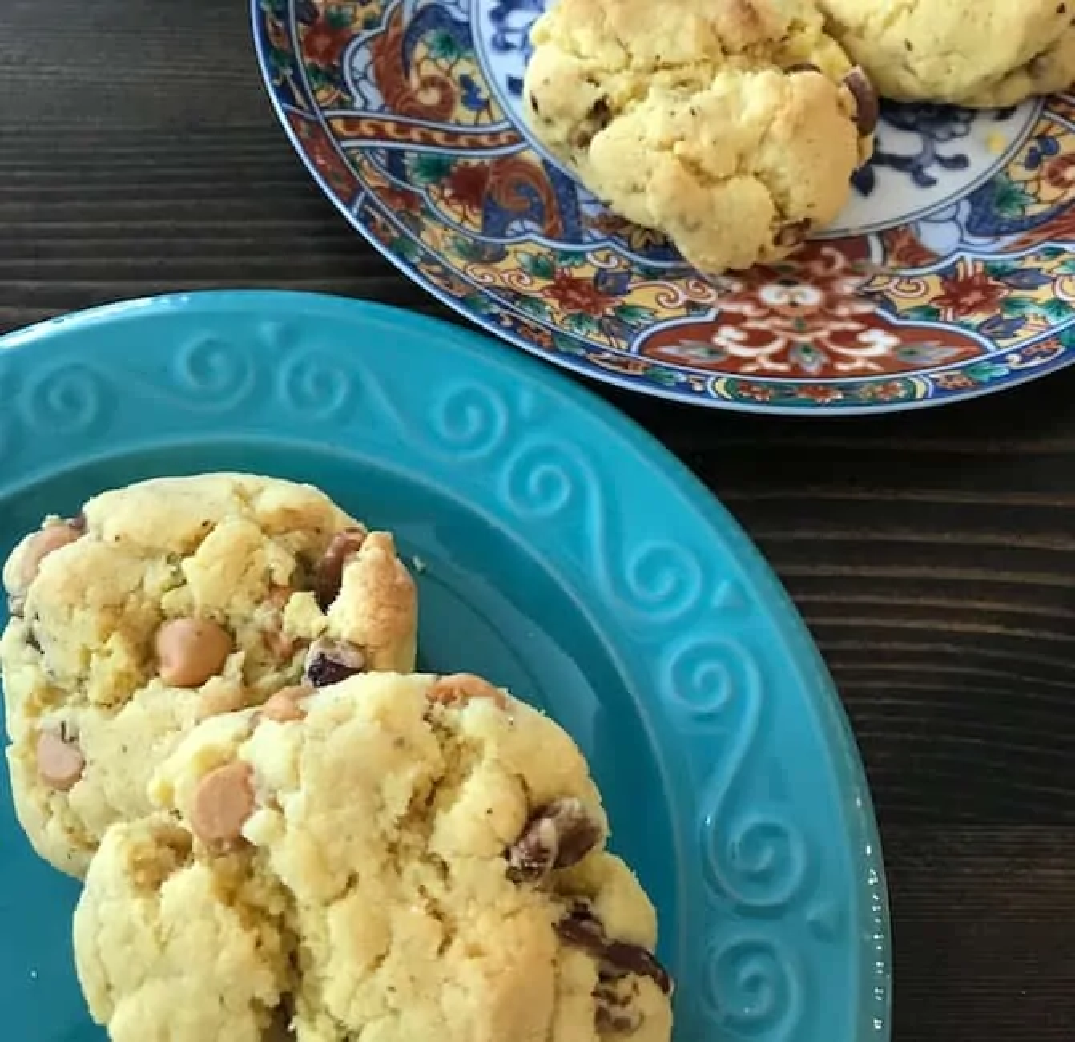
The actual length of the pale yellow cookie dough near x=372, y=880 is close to seven centimetres.
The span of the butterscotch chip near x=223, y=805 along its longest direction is one centimetre.
